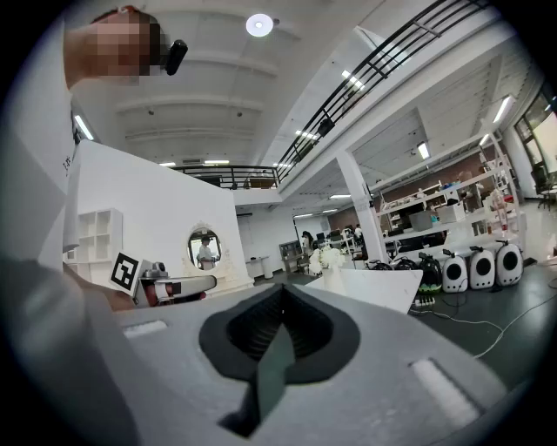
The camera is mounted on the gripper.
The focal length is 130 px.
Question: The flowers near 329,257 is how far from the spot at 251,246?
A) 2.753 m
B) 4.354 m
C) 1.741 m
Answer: B) 4.354 m

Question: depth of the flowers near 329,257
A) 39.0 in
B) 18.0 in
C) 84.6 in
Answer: B) 18.0 in

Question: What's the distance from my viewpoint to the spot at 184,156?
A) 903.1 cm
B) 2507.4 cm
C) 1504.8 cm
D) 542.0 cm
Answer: D) 542.0 cm

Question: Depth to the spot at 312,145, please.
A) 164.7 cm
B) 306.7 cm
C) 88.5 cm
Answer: B) 306.7 cm

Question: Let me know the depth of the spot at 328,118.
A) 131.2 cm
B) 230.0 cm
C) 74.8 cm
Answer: B) 230.0 cm

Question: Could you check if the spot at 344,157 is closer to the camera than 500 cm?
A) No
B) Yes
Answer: B) Yes

